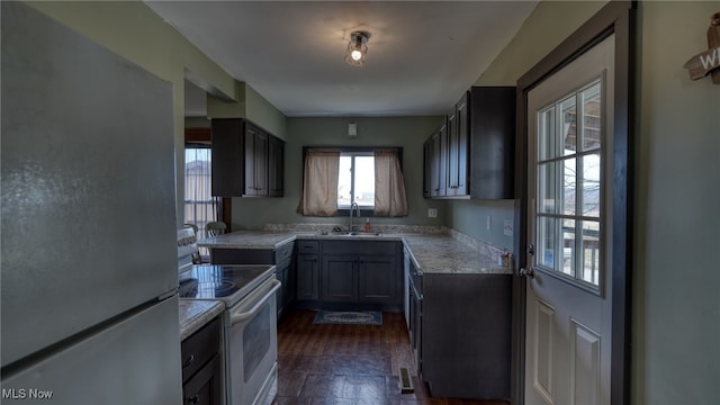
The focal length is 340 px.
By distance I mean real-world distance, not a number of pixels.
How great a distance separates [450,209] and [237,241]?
2.63 meters

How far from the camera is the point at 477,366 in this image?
86.9 inches

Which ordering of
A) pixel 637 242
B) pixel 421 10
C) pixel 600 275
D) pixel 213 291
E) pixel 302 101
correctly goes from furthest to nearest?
pixel 302 101 > pixel 421 10 > pixel 213 291 > pixel 600 275 > pixel 637 242

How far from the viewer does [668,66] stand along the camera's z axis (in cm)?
99

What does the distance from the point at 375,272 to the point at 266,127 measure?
2.16m

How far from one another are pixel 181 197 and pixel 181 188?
6cm

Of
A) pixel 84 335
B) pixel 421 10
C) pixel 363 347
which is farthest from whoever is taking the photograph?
pixel 363 347

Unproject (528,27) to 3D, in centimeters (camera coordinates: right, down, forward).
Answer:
(103, -107, 205)

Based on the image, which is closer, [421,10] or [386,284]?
[421,10]

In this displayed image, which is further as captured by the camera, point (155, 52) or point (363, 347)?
point (363, 347)

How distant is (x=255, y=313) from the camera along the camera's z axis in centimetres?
172

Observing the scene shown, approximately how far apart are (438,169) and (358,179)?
153cm

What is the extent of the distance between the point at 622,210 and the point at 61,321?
1.52 metres

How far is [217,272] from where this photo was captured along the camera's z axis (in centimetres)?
202

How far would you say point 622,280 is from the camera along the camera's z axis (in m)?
1.14

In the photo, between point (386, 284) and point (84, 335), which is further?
point (386, 284)

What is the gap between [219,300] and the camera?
147 cm

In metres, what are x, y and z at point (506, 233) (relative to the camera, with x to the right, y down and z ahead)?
(1.03, 0.22, 2.37)

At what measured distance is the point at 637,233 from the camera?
3.60 feet

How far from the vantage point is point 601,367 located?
132 cm

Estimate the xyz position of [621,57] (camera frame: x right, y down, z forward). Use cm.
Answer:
(89, -49, 115)

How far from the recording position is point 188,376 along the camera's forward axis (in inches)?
47.4

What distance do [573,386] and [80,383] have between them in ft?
5.91
